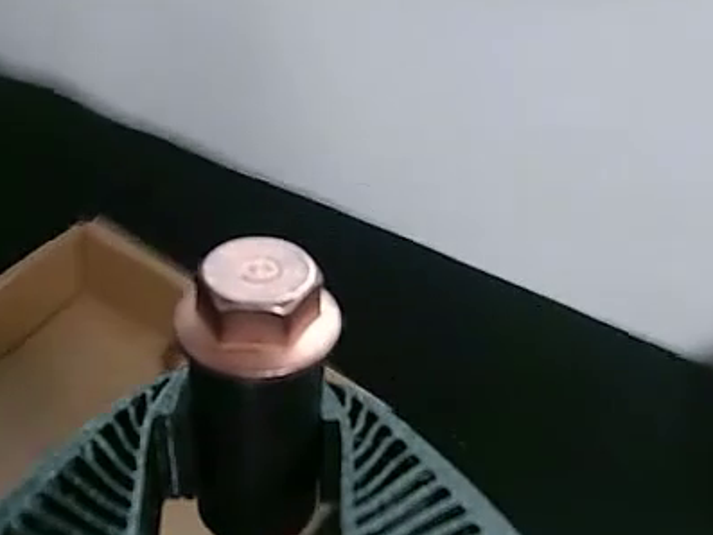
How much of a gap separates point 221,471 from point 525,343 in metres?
0.31

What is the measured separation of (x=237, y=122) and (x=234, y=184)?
0.03 meters

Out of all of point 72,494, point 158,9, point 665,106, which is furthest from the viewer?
point 158,9

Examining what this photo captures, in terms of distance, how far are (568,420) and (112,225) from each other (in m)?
0.24

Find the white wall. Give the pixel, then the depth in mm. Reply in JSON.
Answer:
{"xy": [428, 54], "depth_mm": 381}

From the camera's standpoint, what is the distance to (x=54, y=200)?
0.40 metres

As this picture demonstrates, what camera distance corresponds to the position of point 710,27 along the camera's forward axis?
13.29 inches

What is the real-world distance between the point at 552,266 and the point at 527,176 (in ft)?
0.18

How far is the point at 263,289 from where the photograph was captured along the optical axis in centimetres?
10.8

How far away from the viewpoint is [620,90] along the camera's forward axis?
36.5 cm

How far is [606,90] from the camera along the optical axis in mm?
367

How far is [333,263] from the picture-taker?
423mm

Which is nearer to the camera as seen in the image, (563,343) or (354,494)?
(354,494)

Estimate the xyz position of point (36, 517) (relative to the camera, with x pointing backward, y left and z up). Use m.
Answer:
(-0.092, 0.037, -0.029)

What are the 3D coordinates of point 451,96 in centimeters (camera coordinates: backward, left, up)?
(-39.1, -4.5, 8.2)

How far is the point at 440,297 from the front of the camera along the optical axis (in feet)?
1.40

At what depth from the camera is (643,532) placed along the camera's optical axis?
356 millimetres

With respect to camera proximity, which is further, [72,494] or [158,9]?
[158,9]
